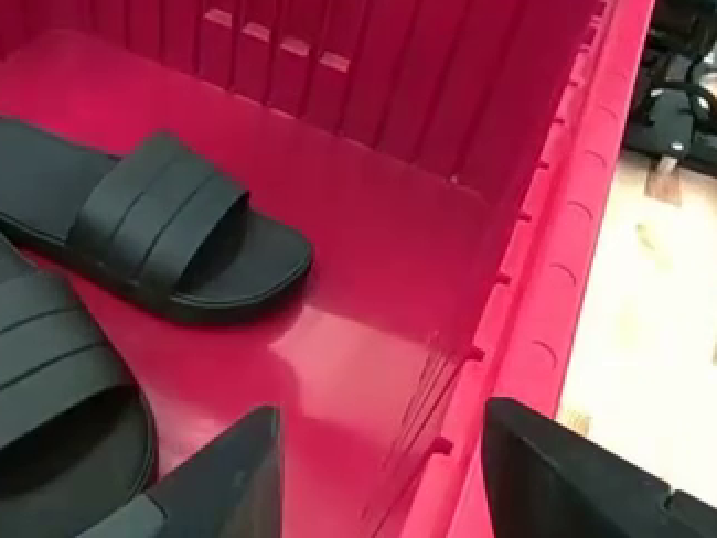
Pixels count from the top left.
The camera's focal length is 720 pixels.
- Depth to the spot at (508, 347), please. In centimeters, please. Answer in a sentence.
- The camera is 18.8 centimeters from the spot at (508, 347).
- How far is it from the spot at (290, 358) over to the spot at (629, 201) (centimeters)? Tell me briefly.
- Estimated: 32.3 centimeters.
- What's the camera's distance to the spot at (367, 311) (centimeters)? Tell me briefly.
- 44.9 centimeters or so.
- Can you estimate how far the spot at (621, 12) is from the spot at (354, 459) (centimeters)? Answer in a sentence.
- It's about 25.2 centimeters.
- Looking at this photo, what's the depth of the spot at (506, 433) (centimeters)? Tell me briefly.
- Maybe 9.4 centimeters.
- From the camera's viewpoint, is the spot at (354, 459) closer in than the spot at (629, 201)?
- Yes.
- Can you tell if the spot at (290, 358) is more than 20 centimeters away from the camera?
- Yes.
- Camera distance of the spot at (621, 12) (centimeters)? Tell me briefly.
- About 33.6 centimeters from the camera.
